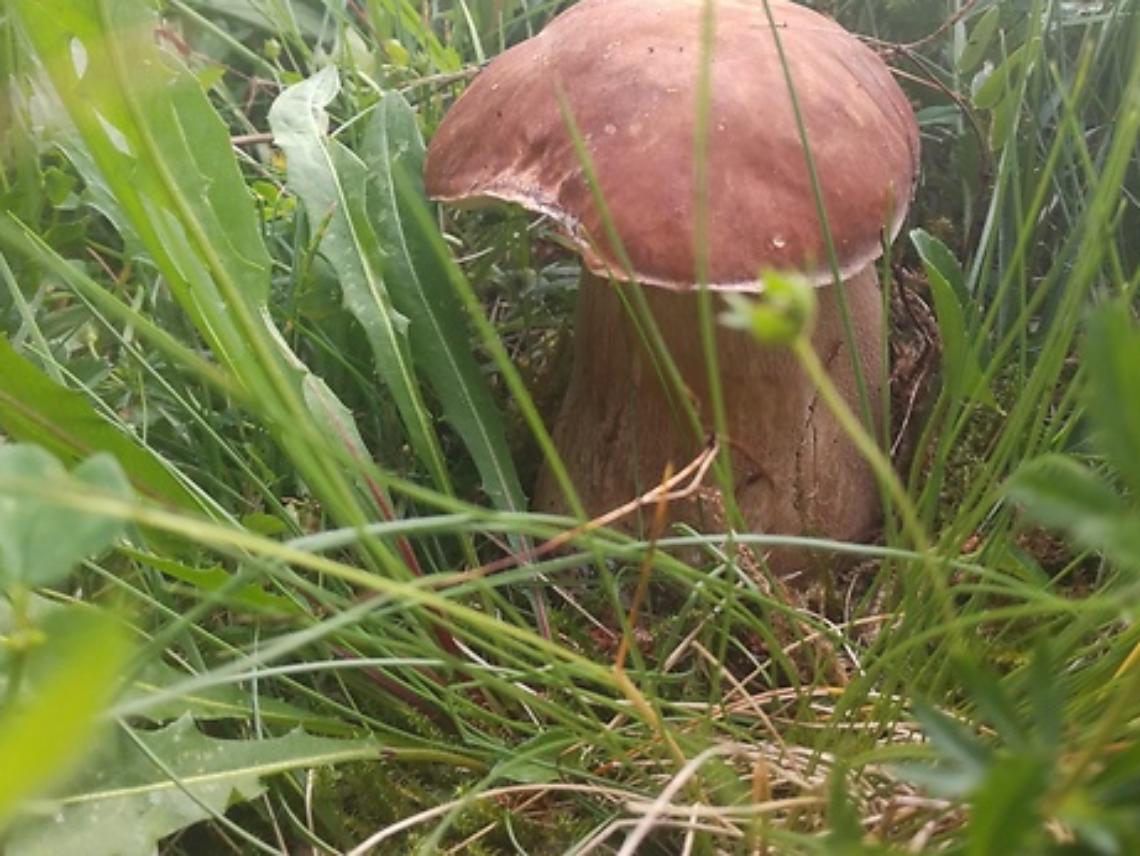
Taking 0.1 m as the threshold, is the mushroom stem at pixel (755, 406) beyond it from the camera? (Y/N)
Y
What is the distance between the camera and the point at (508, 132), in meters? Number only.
0.260
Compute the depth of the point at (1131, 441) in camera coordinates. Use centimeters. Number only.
13.2
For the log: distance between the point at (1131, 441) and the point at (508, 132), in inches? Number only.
6.0
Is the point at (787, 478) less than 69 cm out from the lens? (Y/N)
Y
